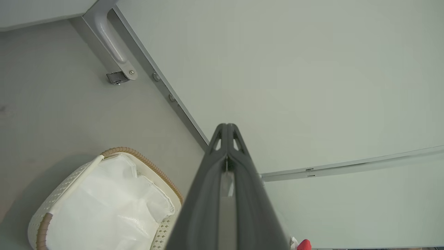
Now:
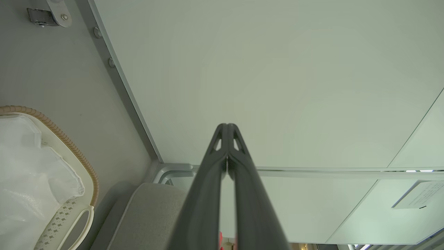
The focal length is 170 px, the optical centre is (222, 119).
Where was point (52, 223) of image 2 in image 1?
[155, 240]
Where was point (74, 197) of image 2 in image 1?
[167, 215]
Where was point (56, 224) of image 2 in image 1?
[158, 241]
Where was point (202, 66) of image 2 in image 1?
[247, 75]
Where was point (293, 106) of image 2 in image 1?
[361, 86]
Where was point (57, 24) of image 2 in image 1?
[128, 79]
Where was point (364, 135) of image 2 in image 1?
out of view
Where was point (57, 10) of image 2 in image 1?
[126, 69]
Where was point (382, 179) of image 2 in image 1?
out of view
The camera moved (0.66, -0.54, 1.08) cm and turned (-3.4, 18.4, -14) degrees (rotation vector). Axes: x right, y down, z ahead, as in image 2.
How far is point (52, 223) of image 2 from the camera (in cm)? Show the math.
Match in image 1: (155, 240)
Lens distortion: too large to triangulate
Depth by eye ≈ 36.2 cm
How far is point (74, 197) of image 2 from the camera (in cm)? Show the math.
Match in image 1: (167, 215)
Lens distortion: too large to triangulate
Depth by eye ≈ 39.4 cm
